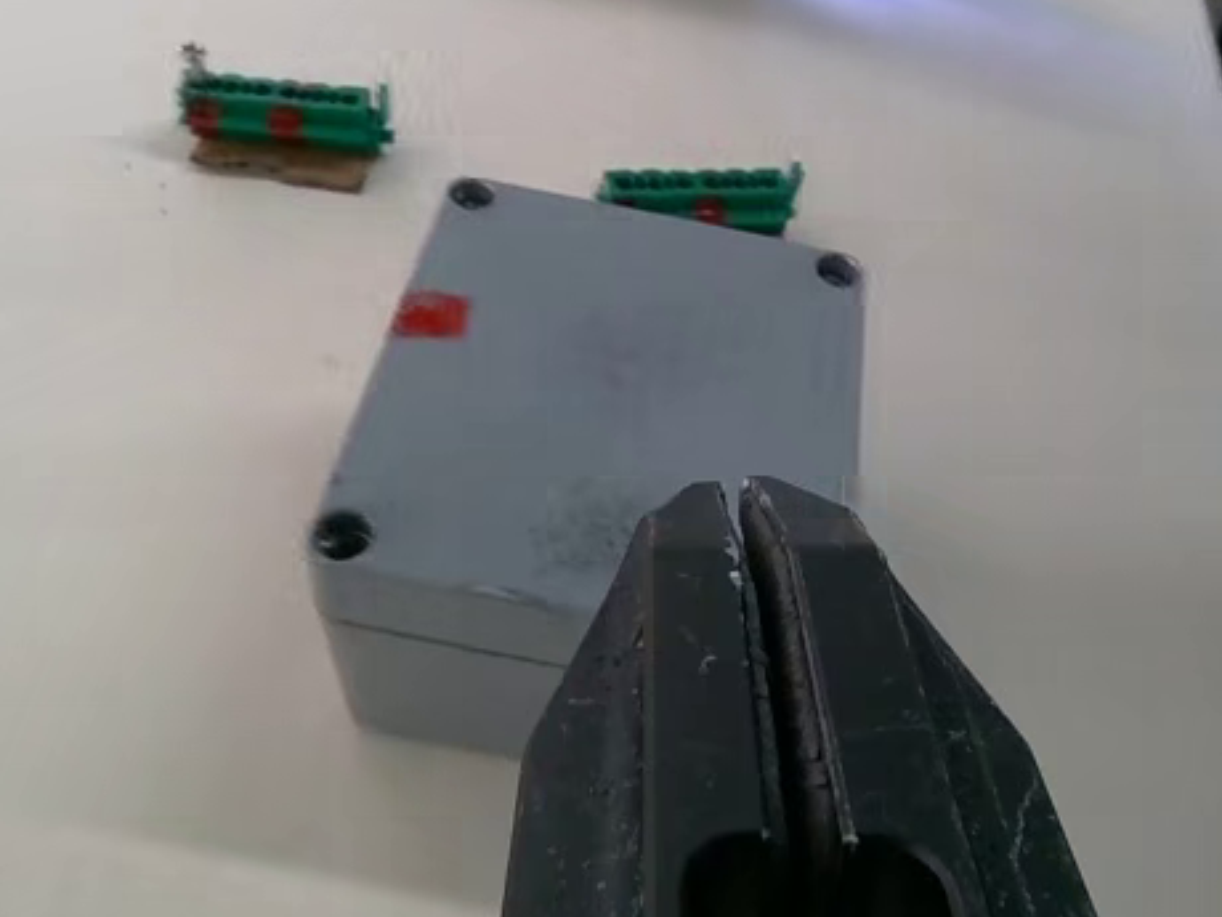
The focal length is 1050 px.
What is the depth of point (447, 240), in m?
0.154
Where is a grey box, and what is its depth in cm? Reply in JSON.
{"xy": [588, 360], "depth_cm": 14.3}
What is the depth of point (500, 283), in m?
0.150
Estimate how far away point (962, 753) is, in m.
0.061
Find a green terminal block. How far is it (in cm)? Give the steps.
Position in the image: (221, 107)
Edge pixels: (179, 87), (392, 132)
Apparent span = √((392 - 179)² + (132 - 87)²) = 218 px
Actual span ≈ 4.5 cm
Depth = focal length · actual span / apparent span = 1050 · 4.5 / 218 = 21.7 cm
